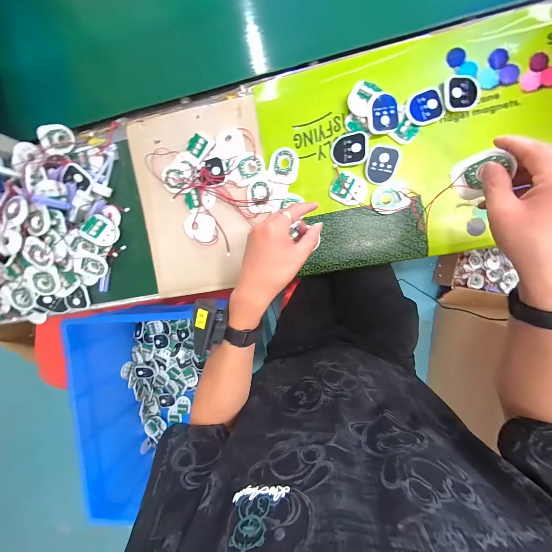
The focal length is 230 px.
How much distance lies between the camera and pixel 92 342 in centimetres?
64.7

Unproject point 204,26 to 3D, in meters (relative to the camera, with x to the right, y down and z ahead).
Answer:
(-0.229, -0.798, 0.749)

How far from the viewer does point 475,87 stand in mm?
367

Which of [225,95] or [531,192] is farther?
[225,95]

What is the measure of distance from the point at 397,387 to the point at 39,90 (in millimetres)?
966

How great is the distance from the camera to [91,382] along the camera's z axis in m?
0.65

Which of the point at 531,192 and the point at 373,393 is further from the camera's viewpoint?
the point at 373,393

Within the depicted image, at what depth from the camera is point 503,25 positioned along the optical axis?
35.3 centimetres

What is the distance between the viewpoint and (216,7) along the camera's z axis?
72.8 cm

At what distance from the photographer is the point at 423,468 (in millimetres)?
232

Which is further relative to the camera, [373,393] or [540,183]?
[373,393]

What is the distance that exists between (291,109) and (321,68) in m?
0.08

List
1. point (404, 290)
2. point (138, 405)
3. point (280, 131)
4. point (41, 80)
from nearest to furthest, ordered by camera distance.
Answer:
point (280, 131) → point (41, 80) → point (138, 405) → point (404, 290)

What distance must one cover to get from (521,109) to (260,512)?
2.080ft

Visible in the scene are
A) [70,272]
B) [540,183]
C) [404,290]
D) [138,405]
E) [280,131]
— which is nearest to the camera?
[540,183]

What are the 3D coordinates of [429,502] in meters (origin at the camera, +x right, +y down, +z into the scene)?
(0.130, 0.192, 0.199)

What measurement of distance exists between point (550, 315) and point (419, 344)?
1061mm

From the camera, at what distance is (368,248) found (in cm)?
40.6

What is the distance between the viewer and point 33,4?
50.8 cm

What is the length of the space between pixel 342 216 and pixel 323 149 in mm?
119

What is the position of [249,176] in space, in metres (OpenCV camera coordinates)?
(-0.046, -0.175, 0.413)

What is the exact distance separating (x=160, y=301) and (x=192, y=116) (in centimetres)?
59.7

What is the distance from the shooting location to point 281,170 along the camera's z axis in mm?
409
